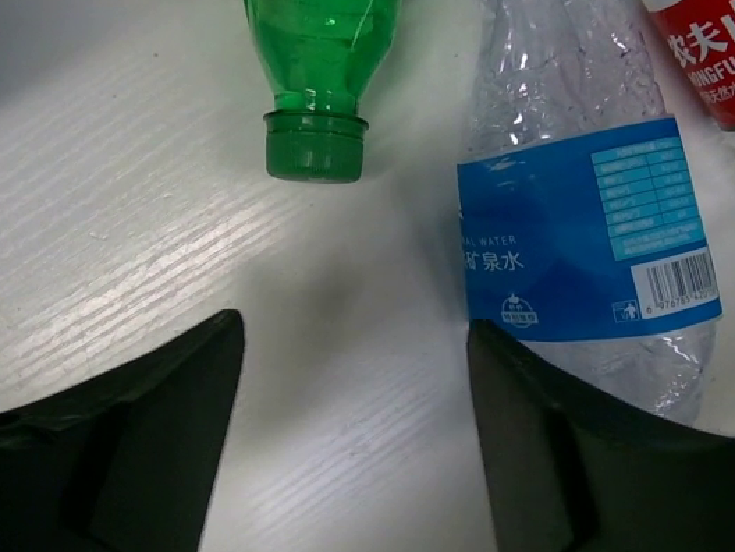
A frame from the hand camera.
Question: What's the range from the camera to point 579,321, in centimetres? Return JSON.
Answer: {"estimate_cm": 16.8}

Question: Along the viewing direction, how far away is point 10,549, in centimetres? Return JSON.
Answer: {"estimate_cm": 6.2}

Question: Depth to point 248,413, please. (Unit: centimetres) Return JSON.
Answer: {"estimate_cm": 20.5}

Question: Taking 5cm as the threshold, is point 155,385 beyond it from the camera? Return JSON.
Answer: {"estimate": true}

